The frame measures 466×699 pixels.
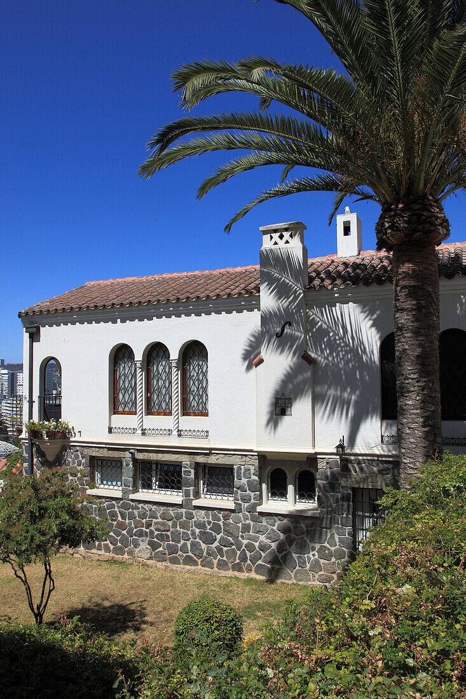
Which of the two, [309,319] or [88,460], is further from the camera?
[88,460]

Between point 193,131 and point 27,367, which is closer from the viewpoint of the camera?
point 193,131

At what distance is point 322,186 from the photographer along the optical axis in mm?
9805

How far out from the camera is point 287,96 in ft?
26.2

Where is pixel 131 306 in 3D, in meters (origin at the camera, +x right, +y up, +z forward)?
(-2.71, 1.15, 13.18)

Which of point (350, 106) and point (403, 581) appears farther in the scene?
point (350, 106)

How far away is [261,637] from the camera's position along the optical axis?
3729 millimetres

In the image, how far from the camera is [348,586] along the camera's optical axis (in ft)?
13.0

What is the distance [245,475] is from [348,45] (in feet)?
28.8

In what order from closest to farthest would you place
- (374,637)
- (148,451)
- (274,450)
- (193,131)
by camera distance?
(374,637) → (193,131) → (274,450) → (148,451)

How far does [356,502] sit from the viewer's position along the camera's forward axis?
10648mm

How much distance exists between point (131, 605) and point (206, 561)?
218 centimetres

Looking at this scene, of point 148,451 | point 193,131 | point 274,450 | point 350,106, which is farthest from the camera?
point 148,451

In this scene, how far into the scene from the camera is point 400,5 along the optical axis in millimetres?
6484

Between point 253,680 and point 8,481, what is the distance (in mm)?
7334

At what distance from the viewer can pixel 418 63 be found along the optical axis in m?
7.45

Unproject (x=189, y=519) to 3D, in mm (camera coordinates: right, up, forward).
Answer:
(-1099, -4261, 12305)

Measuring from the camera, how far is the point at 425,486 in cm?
622

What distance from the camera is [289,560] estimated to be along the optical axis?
11.0 metres

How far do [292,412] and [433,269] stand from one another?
4429 mm

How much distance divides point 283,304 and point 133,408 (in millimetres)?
5306

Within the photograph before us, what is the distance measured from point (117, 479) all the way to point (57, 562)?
8.66 feet

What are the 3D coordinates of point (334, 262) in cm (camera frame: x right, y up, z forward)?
(252, 215, 1218)
